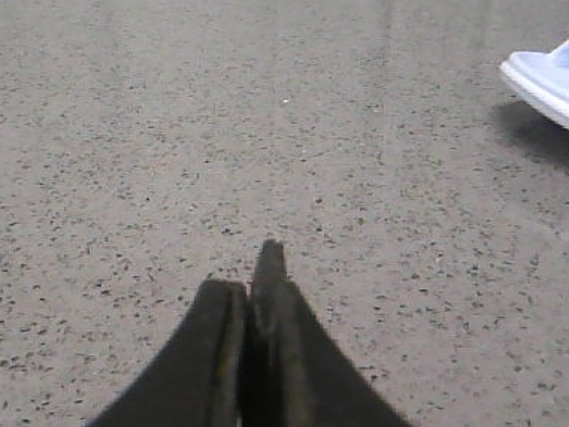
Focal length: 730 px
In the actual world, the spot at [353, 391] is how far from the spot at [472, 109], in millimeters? 296
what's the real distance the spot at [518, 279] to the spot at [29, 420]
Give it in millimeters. 155
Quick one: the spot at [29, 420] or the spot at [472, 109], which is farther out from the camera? spot at [472, 109]
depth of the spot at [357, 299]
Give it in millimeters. 234
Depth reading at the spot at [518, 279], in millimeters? 244
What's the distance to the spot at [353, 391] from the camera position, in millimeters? 82
